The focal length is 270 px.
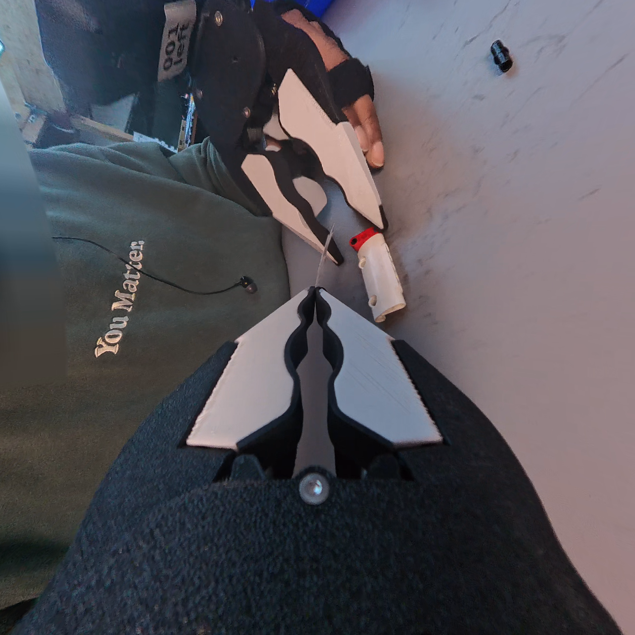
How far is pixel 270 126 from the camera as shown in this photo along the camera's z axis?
0.19 meters

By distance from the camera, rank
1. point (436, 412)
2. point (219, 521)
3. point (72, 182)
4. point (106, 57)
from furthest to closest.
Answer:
1. point (72, 182)
2. point (106, 57)
3. point (436, 412)
4. point (219, 521)

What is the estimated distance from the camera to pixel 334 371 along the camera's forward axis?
0.325 feet

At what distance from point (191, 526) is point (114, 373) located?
0.835 feet

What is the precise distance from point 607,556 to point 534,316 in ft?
0.25

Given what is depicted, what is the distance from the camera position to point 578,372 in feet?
0.30

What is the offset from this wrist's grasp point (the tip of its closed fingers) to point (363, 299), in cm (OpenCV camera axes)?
(3.4, 0.1, 4.7)

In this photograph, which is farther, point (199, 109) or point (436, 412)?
point (199, 109)

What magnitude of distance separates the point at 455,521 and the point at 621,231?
0.345 ft

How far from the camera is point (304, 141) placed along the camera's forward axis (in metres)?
0.16

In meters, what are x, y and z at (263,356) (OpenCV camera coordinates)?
(-0.018, 0.013, 0.089)

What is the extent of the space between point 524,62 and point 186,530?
0.20 meters

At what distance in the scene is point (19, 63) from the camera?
11.787 ft

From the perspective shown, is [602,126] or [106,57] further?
[106,57]

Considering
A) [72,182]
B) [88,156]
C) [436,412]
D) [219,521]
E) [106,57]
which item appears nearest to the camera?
[219,521]

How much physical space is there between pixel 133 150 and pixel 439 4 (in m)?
0.39

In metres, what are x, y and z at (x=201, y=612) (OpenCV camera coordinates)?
(-0.017, 0.042, 0.038)

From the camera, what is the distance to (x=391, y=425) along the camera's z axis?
6.8cm

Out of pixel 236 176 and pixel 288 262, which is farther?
pixel 288 262

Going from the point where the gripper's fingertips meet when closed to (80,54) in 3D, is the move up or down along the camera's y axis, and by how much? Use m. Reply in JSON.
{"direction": "up", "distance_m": 0.096}

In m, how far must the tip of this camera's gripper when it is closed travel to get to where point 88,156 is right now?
0.38

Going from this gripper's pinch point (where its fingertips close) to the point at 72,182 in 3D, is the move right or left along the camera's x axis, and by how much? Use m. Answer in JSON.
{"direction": "left", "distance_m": 0.282}

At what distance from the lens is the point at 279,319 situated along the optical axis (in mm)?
108

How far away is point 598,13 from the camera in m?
0.10

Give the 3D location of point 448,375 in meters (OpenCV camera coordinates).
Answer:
(0.065, 0.029, 0.133)

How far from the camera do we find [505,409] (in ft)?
0.36

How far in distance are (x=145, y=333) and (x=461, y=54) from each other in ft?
1.05
